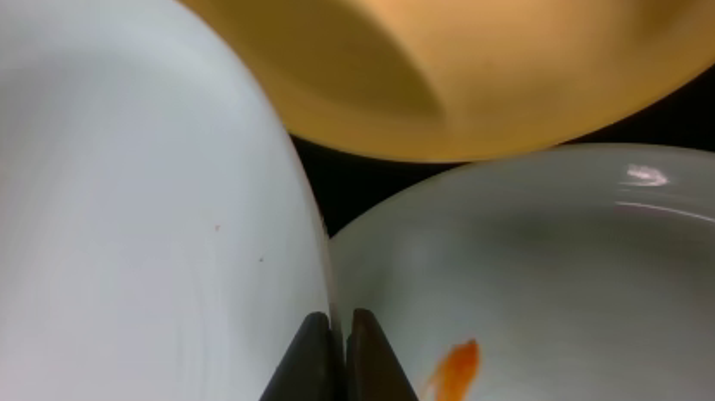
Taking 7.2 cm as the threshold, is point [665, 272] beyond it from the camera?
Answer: yes
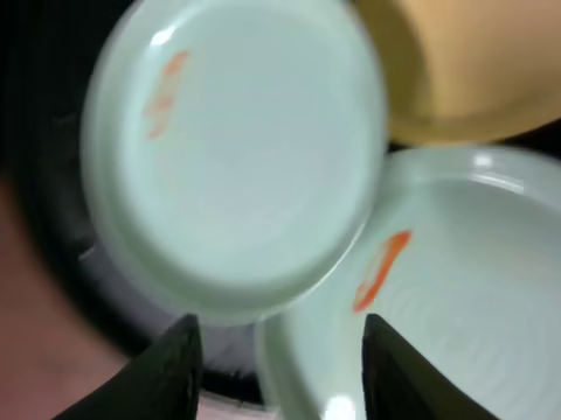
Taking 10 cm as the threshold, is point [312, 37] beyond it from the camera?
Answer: yes
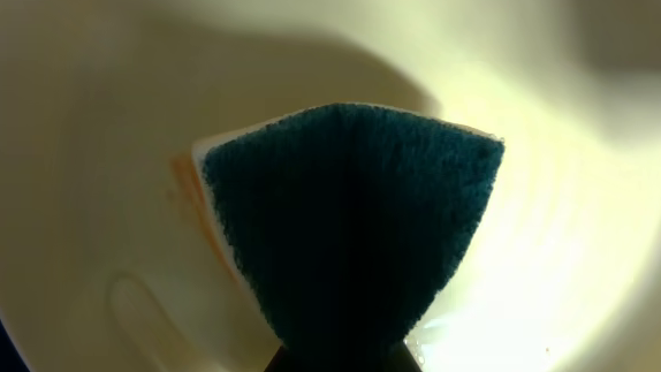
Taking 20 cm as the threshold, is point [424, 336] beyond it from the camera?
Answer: no
